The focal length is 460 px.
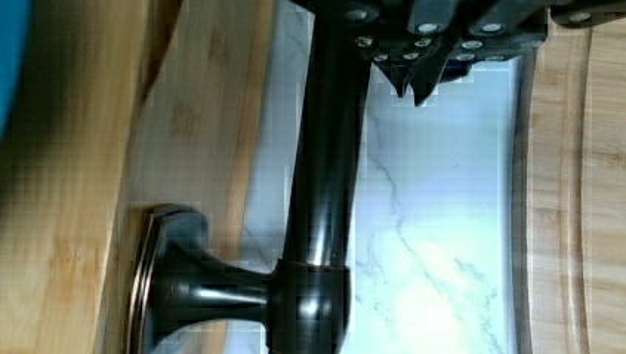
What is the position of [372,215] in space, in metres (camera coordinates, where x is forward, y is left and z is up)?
(0.225, -0.029, -0.019)

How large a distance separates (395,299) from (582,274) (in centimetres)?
8.4

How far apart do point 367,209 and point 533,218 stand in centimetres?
7.6

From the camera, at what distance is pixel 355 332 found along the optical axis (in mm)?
221

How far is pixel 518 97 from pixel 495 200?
0.172 ft

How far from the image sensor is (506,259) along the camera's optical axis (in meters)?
0.215

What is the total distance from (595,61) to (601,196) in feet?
0.203

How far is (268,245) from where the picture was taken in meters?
0.228

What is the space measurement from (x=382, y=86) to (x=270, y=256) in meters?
0.102

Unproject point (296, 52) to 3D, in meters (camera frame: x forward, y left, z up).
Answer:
(0.234, 0.008, 0.064)

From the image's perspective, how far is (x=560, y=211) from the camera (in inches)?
8.14

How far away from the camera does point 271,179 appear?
0.230 m

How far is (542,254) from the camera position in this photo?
0.207m

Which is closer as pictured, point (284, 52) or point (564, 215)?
point (564, 215)

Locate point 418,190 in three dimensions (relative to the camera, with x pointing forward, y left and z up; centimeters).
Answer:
(22.3, -5.2, -0.7)

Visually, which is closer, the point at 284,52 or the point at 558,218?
the point at 558,218

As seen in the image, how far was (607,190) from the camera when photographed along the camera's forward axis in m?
0.205

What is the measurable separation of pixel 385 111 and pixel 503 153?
0.060 meters

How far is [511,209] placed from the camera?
0.217 m

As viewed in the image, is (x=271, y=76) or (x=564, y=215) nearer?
(x=564, y=215)

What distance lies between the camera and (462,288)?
217mm
